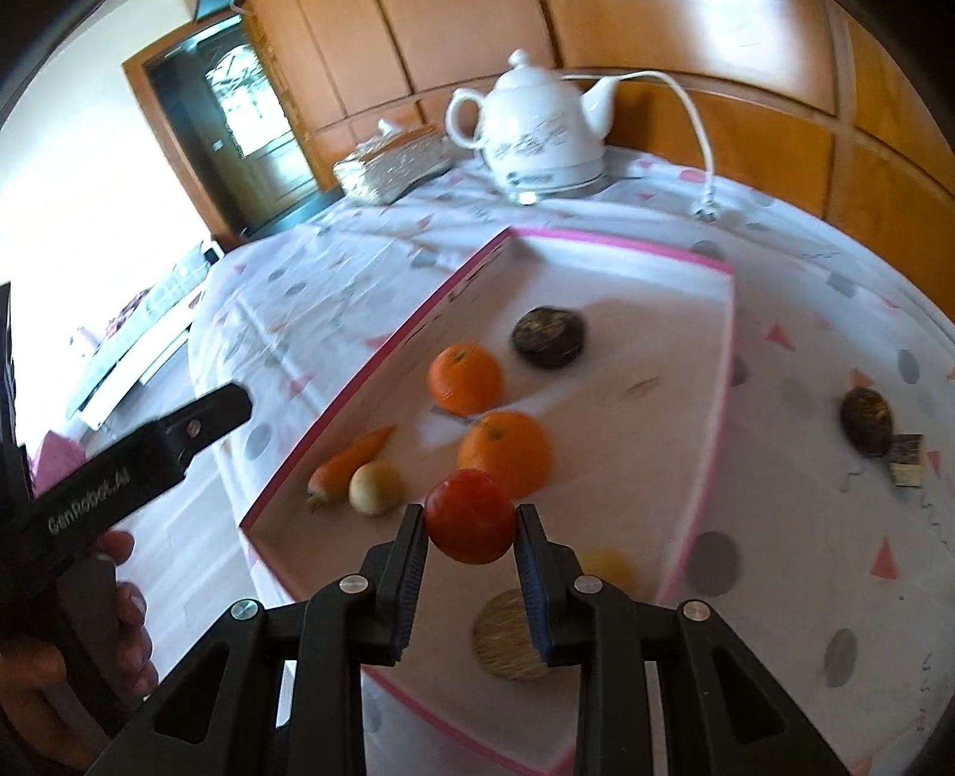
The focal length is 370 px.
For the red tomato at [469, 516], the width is 2.9 centimetres.
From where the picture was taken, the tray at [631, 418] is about 18.2 centimetres away.
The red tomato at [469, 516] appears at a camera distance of 10.2 centimetres.
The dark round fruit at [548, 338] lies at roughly 20.0 centimetres from the camera.
